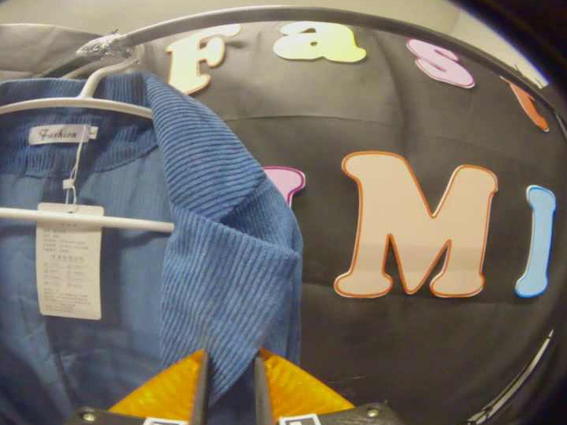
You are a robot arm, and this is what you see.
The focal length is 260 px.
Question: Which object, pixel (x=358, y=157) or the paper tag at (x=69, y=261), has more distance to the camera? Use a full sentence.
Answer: Ranking pixel (x=358, y=157) and the paper tag at (x=69, y=261) by depth, the farther comes out as pixel (x=358, y=157).

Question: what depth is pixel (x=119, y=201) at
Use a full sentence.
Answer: Pixel (x=119, y=201) sits 0.143 m from the camera.

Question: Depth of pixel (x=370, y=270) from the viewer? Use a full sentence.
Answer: In camera coordinates, pixel (x=370, y=270) has a depth of 0.457 m.

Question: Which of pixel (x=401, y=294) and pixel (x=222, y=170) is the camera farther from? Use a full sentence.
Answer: Of pixel (x=401, y=294) and pixel (x=222, y=170), the one sitting further away is pixel (x=401, y=294).

